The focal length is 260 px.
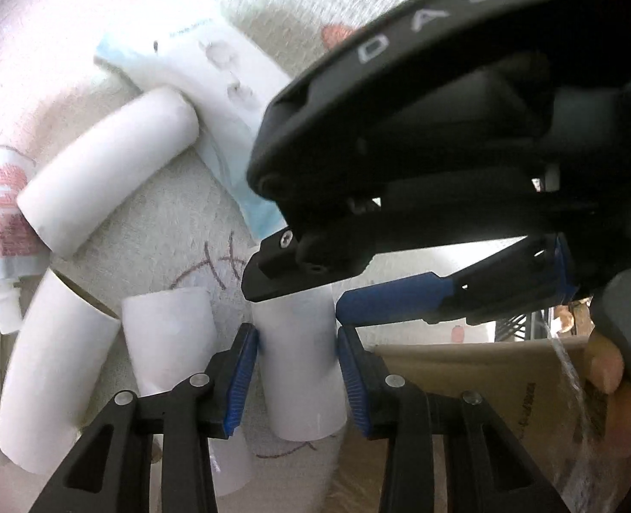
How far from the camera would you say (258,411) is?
14.8 cm

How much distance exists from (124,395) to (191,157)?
0.14 metres

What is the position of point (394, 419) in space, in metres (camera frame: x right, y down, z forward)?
(0.022, 0.044, 0.060)

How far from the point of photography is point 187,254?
0.13 metres

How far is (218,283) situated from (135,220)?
2.42 inches

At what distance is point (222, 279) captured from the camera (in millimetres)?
149

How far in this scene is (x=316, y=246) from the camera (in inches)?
2.74

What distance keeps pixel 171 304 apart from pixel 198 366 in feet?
0.09

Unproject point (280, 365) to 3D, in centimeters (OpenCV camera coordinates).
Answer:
(-1.6, 5.1, 11.4)

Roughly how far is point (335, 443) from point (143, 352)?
17.5 cm

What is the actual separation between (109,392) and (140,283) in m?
0.06

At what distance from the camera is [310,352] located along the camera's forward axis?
0.12 metres

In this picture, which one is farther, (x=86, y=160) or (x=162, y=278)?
(x=162, y=278)

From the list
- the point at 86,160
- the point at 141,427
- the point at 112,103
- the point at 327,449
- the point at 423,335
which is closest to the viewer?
the point at 141,427

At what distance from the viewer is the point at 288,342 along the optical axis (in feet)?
0.38

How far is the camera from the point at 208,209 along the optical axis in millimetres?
145

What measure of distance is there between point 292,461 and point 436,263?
0.25m

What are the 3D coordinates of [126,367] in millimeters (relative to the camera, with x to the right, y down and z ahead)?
(-99, 58, 103)

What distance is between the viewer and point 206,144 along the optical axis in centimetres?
13.7

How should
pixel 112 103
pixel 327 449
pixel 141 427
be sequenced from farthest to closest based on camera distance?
1. pixel 327 449
2. pixel 112 103
3. pixel 141 427

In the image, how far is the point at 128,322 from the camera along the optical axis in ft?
0.29

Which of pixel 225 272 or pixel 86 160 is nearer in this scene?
pixel 86 160
